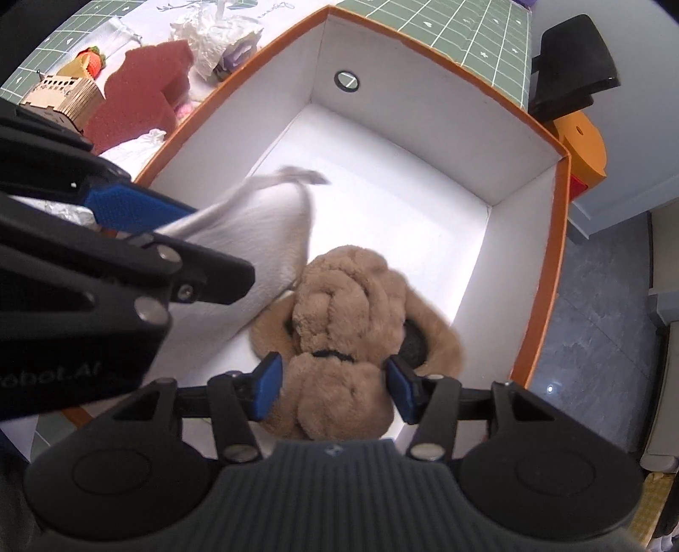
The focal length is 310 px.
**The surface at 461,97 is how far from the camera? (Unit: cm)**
19.2cm

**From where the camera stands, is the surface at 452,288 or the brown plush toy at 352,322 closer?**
the brown plush toy at 352,322

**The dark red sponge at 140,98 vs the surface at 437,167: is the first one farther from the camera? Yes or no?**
no

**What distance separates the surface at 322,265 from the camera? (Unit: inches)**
6.8in

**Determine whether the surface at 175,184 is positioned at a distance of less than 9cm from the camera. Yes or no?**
no

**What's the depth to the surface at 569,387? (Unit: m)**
1.106m

